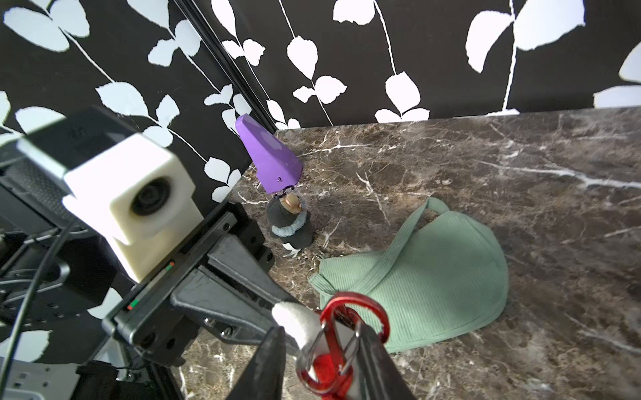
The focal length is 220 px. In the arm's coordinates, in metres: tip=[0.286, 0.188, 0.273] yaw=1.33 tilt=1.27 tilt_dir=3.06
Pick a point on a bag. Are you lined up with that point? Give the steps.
Bag: pixel (437, 279)
Where the gripper would land if it went straight down: below the image
Gap right in the image: about 0.061 m
Gap up in the image: about 0.113 m
Image right, in the arm's axes = (cos(yaw), sin(yaw)) = (cos(1.33), sin(1.33)) = (0.238, 0.971)
Image up, in the arm's axes = (-sin(yaw), cos(yaw)) = (-0.971, 0.238)
Move = gap right * image right + gap up * image up = 0.061 * (0.238, 0.971) + 0.113 * (-0.971, 0.238) = (-0.095, 0.086) m
Goal = tip + move = (0.286, 0.188) + (-0.095, 0.086) = (0.191, 0.274) m
Distance to move = sqrt((-0.095)^2 + 0.086^2) = 0.128 m
Lined up (within 0.02 m)? 0.128 >= 0.02, so no
